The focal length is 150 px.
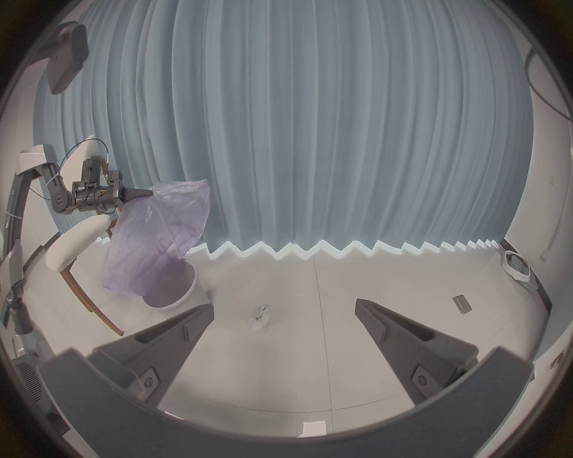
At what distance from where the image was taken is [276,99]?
0.49 m

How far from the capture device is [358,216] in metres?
0.79

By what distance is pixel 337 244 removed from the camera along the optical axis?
34.36 inches

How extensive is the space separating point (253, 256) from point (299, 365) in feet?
2.02

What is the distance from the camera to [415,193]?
0.67 m

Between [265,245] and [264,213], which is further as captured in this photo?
[265,245]

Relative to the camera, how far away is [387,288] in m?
0.67

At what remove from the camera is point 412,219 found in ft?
2.47

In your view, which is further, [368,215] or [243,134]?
[368,215]

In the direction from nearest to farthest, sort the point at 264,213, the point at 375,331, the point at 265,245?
the point at 375,331 → the point at 264,213 → the point at 265,245

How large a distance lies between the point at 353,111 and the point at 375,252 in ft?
2.59

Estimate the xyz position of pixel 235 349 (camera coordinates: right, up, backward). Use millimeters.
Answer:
(-188, -437, -468)

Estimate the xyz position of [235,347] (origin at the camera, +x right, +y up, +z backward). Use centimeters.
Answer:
(-18.8, -43.3, -47.5)

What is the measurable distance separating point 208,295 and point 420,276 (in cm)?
114.4

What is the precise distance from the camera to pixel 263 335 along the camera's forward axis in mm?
520

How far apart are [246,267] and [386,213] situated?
0.81m

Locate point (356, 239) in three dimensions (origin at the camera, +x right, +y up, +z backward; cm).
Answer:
(43.4, -5.1, -90.9)

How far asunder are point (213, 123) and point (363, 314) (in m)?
0.79

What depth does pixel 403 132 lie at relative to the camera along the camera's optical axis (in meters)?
0.51

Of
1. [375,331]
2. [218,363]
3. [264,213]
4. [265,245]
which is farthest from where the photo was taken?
[265,245]

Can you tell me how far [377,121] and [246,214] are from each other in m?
0.77

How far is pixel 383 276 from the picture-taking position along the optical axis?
730mm

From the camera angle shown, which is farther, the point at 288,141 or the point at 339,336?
the point at 288,141
